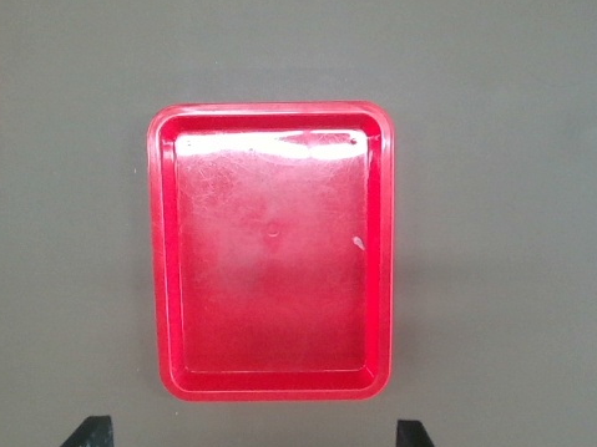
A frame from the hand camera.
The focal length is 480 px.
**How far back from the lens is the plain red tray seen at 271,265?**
It's about 0.562 m away.

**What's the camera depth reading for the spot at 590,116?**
About 0.554 m from the camera.

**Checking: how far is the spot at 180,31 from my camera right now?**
Depth: 0.544 m.

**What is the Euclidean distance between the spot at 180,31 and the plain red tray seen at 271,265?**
Around 0.280 m.

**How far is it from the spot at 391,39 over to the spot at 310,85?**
They're about 0.102 m apart.

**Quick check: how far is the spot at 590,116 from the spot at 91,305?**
Somewhere around 0.616 m.

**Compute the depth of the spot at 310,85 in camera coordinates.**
Maybe 0.549 m.

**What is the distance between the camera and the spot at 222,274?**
Its depth is about 0.562 m.

